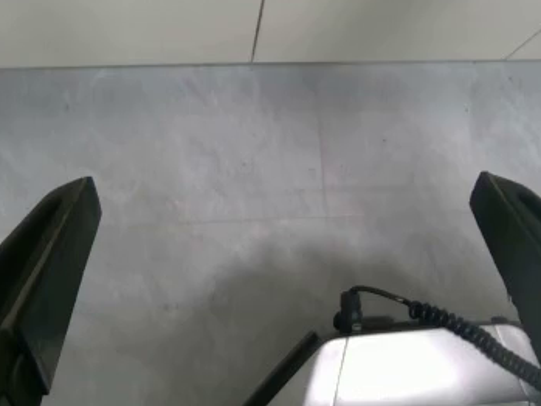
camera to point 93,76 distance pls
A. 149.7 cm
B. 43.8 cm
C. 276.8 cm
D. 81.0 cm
D.
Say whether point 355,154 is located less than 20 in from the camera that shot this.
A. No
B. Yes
A.
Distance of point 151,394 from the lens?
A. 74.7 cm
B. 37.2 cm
A.
